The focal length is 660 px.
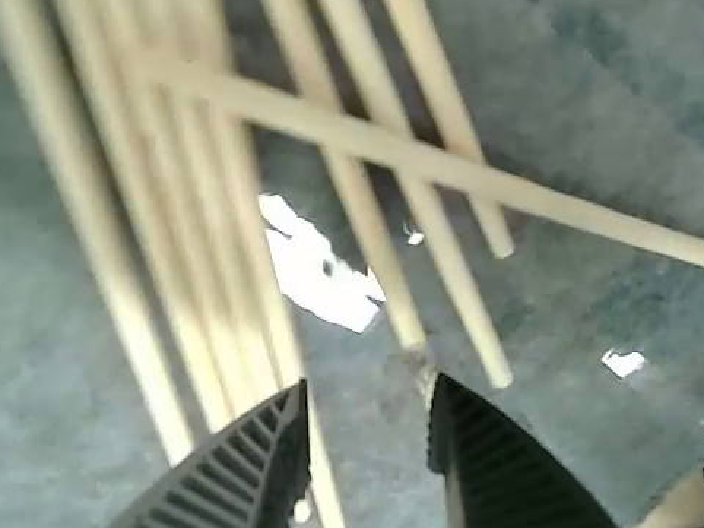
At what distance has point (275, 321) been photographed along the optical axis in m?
0.13

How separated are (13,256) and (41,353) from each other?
0.074 feet

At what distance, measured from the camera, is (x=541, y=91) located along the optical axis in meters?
0.12

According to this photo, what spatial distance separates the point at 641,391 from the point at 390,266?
104 millimetres

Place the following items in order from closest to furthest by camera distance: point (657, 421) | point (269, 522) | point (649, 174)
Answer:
point (269, 522) < point (649, 174) < point (657, 421)

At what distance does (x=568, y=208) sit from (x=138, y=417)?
9.9 centimetres

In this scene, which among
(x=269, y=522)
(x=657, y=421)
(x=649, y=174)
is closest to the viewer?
(x=269, y=522)

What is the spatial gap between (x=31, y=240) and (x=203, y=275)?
2.9cm

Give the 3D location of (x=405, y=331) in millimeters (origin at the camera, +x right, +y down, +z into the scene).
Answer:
(12, 15, 146)

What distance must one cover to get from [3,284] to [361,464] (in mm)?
104

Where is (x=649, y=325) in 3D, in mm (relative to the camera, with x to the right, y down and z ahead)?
(77, 16, 172)

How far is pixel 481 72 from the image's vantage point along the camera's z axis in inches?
4.35

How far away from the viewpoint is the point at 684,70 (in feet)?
0.40

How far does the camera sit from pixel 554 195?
0.13 m

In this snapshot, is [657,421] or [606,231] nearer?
[606,231]

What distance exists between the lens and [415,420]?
0.560ft

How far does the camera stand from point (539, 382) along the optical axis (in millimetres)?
175

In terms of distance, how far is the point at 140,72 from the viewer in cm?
9.5

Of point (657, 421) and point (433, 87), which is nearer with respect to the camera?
point (433, 87)

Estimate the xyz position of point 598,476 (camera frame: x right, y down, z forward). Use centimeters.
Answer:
(8.2, 7.1, 22.0)

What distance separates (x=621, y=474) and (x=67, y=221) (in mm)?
197

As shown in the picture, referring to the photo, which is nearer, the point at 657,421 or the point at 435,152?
the point at 435,152

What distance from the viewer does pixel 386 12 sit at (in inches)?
3.91
